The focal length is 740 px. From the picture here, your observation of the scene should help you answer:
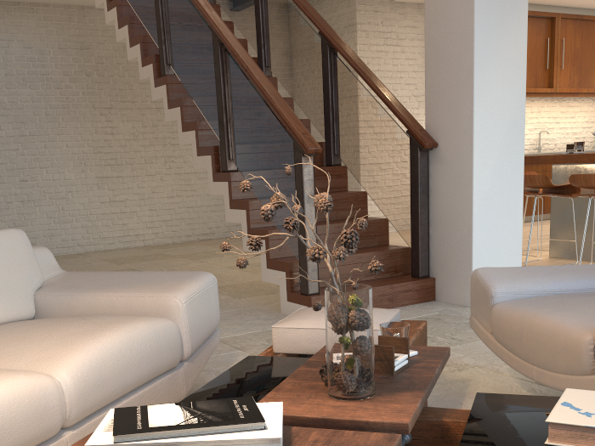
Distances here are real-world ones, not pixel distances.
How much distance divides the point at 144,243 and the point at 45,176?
1451 mm

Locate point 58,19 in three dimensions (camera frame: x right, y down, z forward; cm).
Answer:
(-277, -232, 910)

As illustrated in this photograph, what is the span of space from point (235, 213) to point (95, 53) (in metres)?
4.87

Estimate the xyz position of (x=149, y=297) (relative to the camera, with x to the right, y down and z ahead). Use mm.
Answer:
(-596, 300, 2971)

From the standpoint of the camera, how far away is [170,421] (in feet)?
4.88

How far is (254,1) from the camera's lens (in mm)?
6663

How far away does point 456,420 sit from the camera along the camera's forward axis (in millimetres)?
1843

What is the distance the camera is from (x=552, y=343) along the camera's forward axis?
2.39m

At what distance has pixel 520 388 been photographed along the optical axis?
3037mm

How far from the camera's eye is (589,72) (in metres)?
11.0

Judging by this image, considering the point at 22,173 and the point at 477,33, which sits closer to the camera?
the point at 477,33

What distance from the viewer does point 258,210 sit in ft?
16.9

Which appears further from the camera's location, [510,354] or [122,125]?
[122,125]

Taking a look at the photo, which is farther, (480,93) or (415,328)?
(480,93)

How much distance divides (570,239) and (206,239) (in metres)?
5.08

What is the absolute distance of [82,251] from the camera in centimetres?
929

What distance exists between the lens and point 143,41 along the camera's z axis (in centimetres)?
653

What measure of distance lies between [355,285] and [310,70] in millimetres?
4541

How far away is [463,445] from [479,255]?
130 inches

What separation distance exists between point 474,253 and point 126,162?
19.4 feet

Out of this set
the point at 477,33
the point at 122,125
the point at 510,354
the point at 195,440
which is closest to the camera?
the point at 195,440

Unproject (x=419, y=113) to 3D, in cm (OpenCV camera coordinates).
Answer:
(158, -139, 996)

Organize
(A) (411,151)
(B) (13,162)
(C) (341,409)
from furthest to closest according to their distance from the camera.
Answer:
1. (B) (13,162)
2. (A) (411,151)
3. (C) (341,409)
